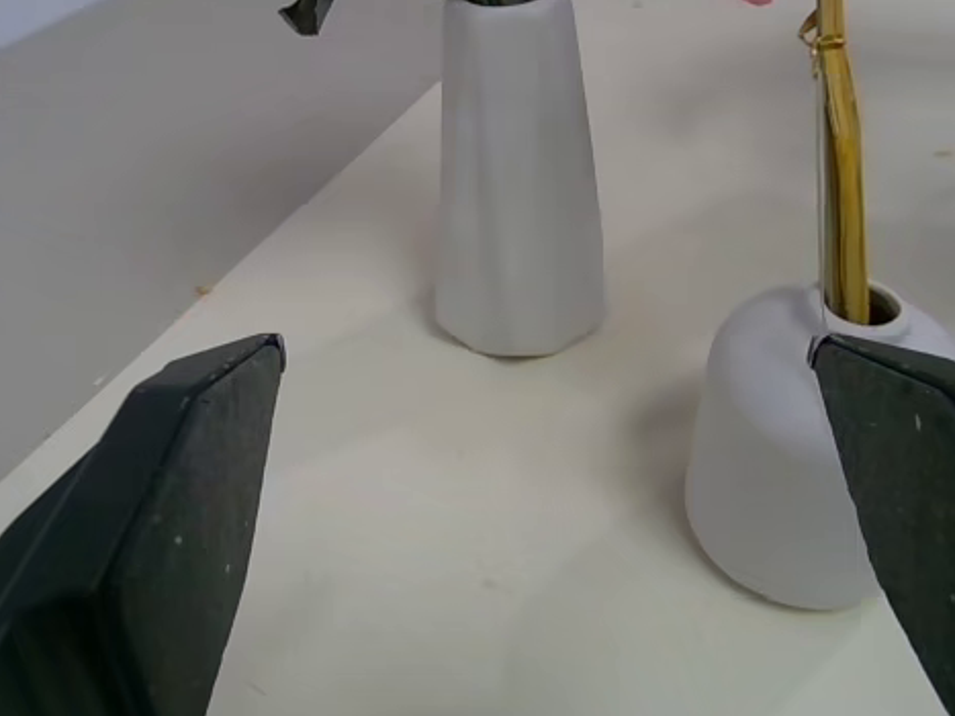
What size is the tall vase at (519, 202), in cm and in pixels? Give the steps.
True span ≈ 13.9 cm
Edge pixels: (519, 3), (519, 354)
Span in pixels = 354 − 3 = 351 px
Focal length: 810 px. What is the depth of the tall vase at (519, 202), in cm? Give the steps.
Distance = focal length × true span ÷ span in pixels = 810 × 13.9 ÷ 351 = 32.1 cm
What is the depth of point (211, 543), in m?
0.076
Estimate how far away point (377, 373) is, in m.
0.340
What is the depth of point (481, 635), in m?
0.248
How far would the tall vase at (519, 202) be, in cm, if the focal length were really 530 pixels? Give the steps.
Distance = focal length × true span ÷ span in pixels = 530 × 13.9 ÷ 351 = 21.0 cm
